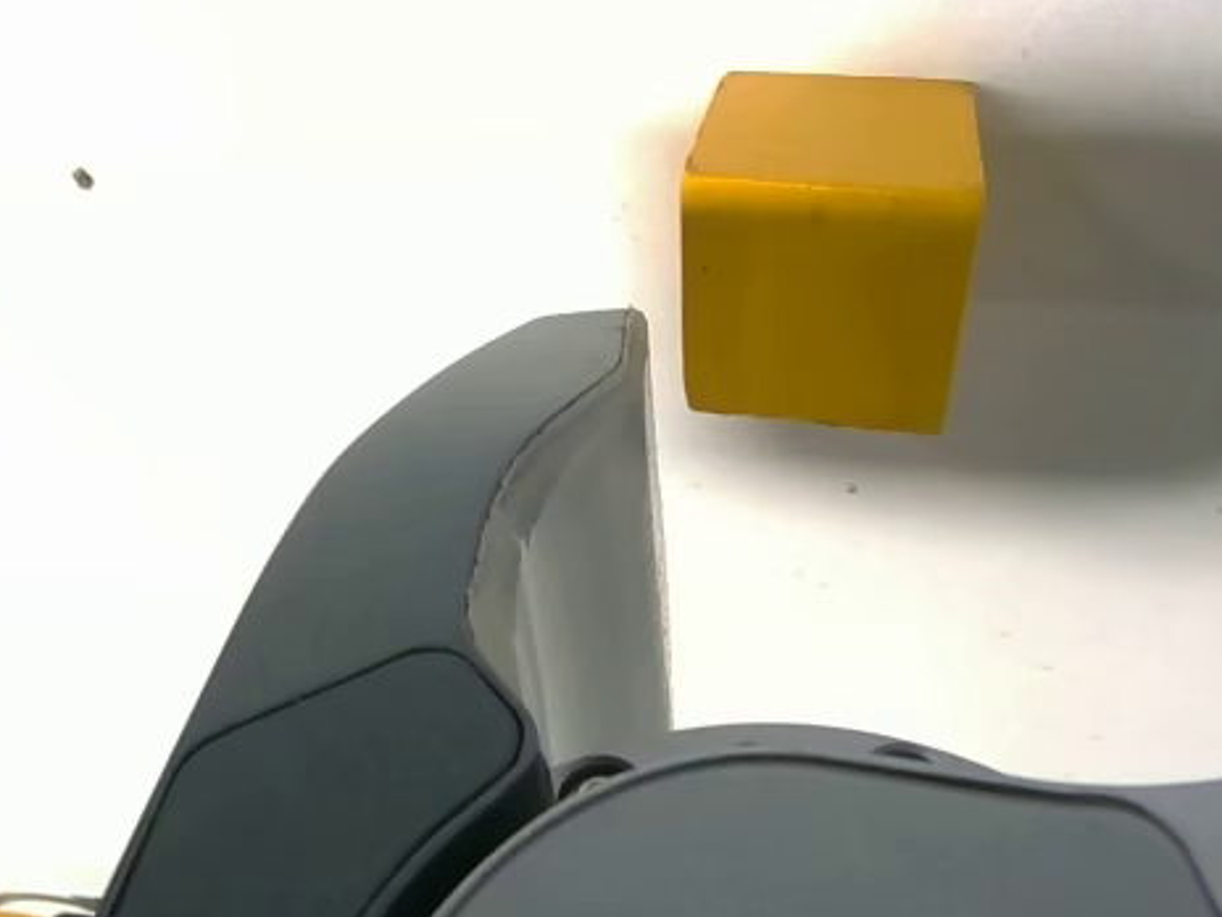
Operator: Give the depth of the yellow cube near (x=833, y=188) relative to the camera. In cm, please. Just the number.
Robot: 13.8
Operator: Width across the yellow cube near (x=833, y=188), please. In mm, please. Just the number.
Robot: 39
